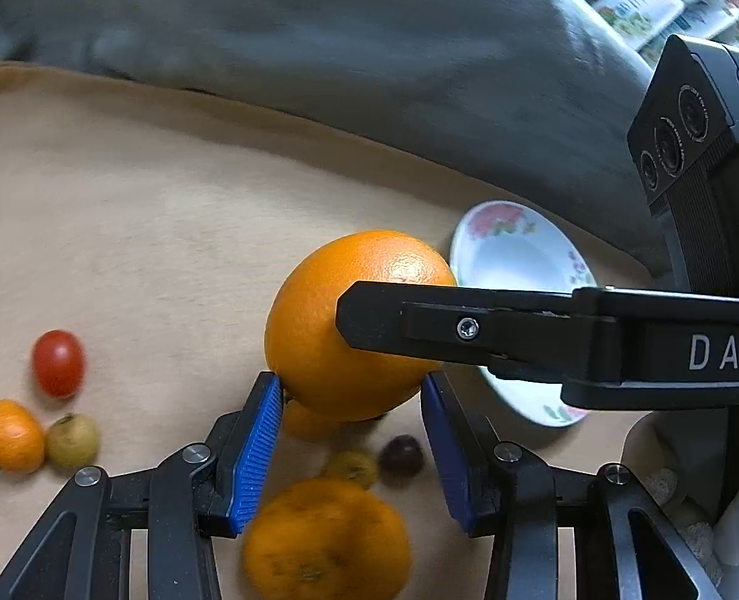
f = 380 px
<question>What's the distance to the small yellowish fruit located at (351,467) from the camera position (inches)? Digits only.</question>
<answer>7.0</answer>
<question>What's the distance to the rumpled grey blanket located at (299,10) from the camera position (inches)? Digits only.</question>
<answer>6.7</answer>
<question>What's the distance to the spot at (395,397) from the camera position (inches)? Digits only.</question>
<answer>4.8</answer>
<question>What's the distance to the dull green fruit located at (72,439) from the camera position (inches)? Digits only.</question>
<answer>4.9</answer>
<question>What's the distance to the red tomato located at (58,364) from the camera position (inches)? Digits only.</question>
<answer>5.1</answer>
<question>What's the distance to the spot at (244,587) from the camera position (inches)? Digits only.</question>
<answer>5.7</answer>
